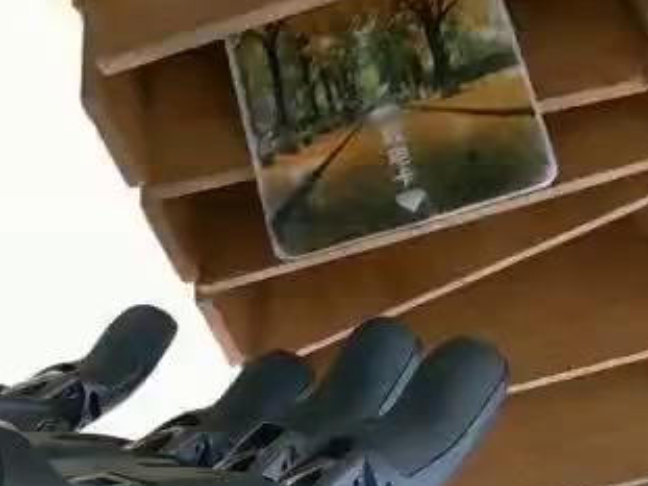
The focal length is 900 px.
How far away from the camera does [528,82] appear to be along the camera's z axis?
0.555ft

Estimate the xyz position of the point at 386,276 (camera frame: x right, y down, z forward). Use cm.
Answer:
(1.4, 0.7, 20.3)

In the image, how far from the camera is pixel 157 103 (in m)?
0.189

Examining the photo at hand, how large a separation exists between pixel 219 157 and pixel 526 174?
59 mm

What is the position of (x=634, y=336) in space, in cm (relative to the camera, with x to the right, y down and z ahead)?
(7.0, 2.1, 20.9)

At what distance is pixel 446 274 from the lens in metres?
0.199

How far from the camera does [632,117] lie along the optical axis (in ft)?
0.595

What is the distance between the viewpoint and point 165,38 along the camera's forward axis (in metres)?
0.160

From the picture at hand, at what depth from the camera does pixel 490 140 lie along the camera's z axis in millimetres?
168

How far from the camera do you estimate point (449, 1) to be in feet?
0.570

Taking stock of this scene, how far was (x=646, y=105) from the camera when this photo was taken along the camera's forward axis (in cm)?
18.2

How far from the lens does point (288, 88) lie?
17.6cm

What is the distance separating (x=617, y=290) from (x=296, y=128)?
0.091 metres

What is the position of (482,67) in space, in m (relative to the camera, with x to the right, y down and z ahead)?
(0.029, -0.033, 0.171)
